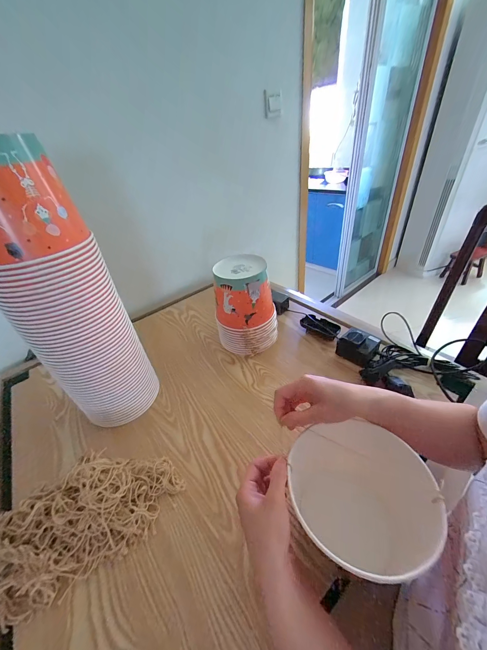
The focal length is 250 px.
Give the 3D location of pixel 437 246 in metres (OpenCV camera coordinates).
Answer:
(1.740, -0.698, 2.233)

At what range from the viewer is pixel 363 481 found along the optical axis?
409mm

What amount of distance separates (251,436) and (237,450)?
3.7 centimetres

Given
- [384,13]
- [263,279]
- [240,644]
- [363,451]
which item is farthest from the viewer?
[384,13]

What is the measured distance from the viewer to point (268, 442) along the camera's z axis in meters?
0.464

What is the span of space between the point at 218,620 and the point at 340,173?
2698 millimetres

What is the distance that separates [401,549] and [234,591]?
0.237m

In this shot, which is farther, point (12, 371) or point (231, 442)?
point (12, 371)

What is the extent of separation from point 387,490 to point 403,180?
2637 millimetres

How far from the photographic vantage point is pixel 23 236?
0.316 metres

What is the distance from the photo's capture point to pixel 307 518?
383mm

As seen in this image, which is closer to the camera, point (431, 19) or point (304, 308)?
point (304, 308)

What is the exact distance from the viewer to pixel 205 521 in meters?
0.383

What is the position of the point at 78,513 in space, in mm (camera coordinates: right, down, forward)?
(-243, 279, 368)

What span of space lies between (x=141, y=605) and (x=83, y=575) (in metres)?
0.094

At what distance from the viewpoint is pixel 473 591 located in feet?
0.687

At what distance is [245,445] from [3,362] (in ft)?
3.208

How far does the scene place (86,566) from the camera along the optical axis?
13.67 inches

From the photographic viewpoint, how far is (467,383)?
528 millimetres

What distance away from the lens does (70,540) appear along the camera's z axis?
0.357m

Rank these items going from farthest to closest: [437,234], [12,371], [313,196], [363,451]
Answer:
1. [437,234]
2. [313,196]
3. [12,371]
4. [363,451]

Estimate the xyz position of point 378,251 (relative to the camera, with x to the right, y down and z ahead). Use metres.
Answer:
(1.242, -0.675, 2.289)

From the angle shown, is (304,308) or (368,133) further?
(368,133)
